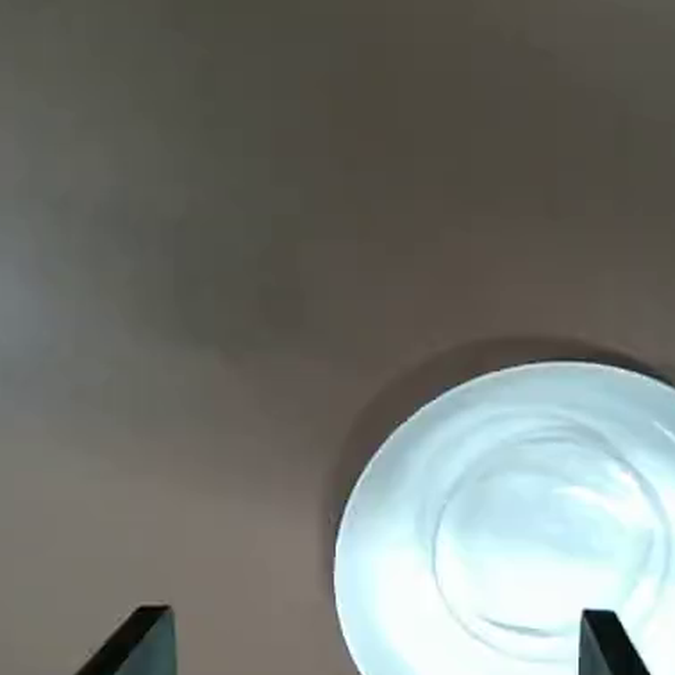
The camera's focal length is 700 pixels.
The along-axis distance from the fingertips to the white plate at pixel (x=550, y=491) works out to 0.14 meters.
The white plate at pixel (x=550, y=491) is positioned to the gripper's right.
